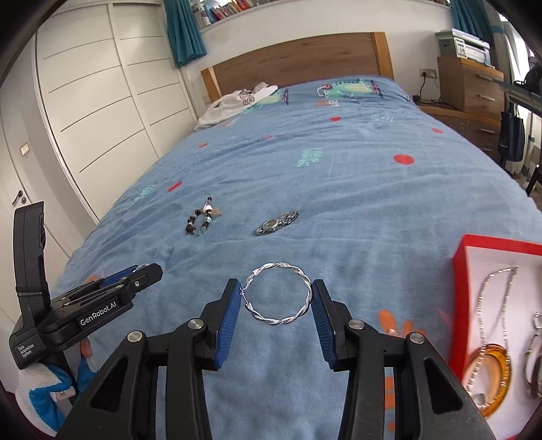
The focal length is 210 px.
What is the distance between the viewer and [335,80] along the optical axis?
1.048m

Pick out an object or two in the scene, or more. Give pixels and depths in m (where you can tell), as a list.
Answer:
- watch [278, 222]: 0.287 m
- matching silver hoop earring [278, 293]
- amber bangle [491, 379]
- bracelet [202, 219]
- chain necklace [488, 325]
- white wardrobe [102, 102]

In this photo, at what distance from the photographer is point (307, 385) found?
0.131m

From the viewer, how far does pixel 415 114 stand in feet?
1.965

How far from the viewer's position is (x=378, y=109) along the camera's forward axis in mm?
666

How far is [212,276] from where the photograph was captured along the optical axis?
9.63 inches

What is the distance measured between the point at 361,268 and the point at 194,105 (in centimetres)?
218.2

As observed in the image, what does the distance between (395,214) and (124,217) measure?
0.642 m

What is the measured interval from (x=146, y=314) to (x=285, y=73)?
5.730 feet

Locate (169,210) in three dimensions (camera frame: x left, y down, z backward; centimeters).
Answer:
(22.9, -4.4, -40.7)

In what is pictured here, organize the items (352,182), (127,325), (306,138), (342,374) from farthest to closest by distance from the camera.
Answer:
(306,138) → (352,182) → (127,325) → (342,374)

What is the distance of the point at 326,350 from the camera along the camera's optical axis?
76mm

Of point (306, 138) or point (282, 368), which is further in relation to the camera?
point (306, 138)

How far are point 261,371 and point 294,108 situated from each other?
3.516 ft

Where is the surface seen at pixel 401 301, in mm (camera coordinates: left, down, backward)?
(-116, 66, -160)

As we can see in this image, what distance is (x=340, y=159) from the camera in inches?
15.46

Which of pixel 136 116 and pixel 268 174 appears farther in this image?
pixel 136 116

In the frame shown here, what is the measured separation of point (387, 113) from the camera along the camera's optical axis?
1.987ft
